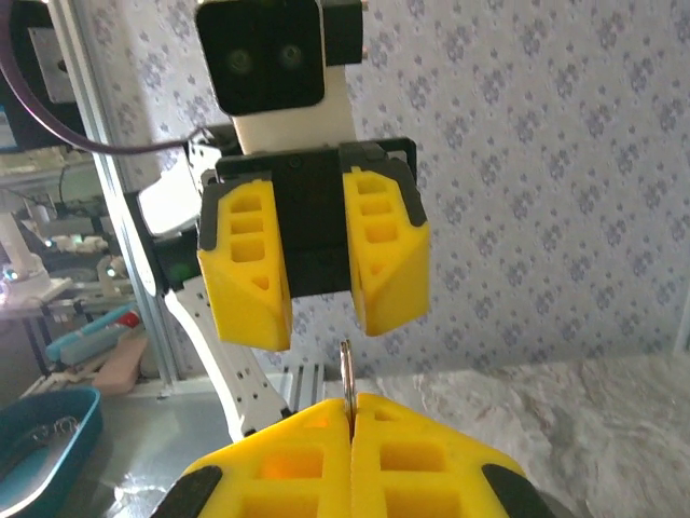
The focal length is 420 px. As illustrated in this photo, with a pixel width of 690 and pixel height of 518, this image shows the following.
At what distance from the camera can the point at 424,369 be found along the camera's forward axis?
0.847m

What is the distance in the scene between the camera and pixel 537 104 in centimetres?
66.5

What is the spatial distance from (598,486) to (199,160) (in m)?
0.611

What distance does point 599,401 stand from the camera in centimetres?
67.4

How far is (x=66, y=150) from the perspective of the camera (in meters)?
0.751

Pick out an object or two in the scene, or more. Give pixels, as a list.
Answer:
- ring (347,380)

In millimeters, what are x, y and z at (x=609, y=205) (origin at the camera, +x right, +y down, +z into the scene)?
(460, -94, 730)

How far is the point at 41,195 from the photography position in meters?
0.791

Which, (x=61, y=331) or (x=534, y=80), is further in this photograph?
(x=61, y=331)

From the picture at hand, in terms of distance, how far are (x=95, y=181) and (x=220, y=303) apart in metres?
0.796

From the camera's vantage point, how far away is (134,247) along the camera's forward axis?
49.7 centimetres

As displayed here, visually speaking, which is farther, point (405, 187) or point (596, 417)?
point (596, 417)

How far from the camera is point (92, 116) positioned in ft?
2.099

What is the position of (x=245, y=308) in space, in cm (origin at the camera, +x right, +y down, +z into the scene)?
(-3.0, 1.4, 12.5)

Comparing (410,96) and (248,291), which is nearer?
(248,291)

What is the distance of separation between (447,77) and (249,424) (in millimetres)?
565

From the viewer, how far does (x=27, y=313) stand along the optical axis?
1.150 m

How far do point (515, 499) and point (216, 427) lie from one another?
72.3 centimetres
